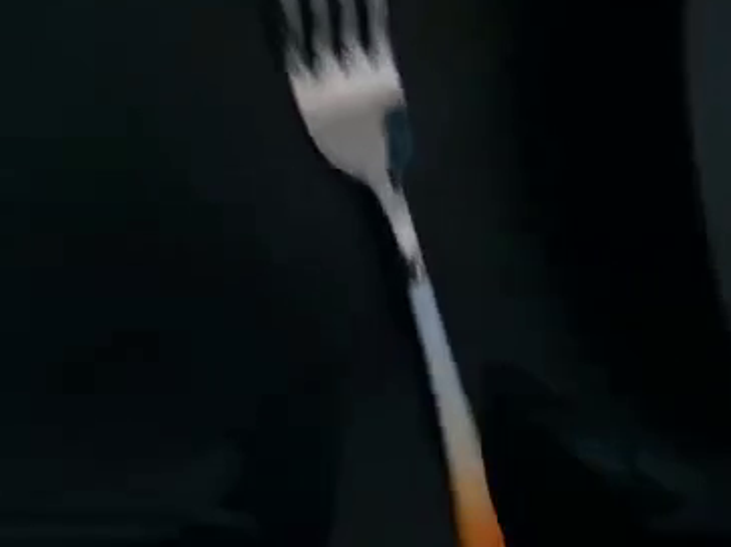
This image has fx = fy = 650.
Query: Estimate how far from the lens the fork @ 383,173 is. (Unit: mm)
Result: 138
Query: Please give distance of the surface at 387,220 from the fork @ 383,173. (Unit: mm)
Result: 10
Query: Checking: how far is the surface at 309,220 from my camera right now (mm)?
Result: 137
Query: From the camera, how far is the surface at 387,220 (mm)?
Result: 141
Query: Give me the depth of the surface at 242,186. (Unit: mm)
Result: 131
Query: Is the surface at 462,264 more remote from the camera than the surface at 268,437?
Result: yes
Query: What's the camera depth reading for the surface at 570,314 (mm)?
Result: 157
